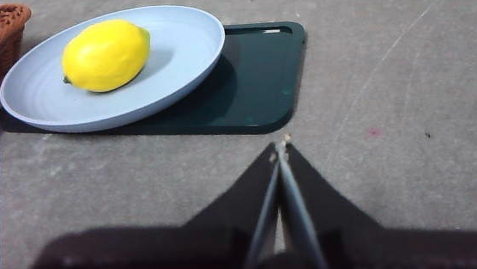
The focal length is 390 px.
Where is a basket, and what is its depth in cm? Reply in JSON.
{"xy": [14, 15], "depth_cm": 39.2}
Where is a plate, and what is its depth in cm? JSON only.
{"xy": [188, 36], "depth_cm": 40.7}
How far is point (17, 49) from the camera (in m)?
0.402
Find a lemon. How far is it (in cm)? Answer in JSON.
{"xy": [107, 53], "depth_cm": 32.9}
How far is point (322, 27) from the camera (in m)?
0.418
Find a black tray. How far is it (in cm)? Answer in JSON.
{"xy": [247, 96], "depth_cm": 33.2}
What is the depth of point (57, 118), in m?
0.324
